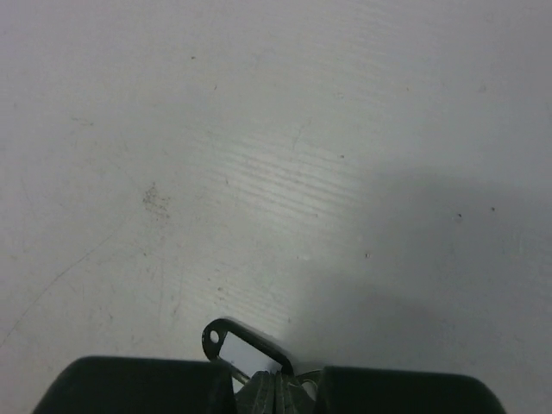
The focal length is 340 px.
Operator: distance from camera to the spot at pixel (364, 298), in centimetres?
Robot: 13.9 cm.
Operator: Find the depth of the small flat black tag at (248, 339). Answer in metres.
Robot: 0.151 m.
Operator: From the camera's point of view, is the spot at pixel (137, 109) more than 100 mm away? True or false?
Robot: True.
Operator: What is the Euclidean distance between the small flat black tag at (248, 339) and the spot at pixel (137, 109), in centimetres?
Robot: 11.9 cm.
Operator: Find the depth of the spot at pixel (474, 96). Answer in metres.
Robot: 0.121 m.
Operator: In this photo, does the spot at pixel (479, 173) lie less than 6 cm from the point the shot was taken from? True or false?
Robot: False.
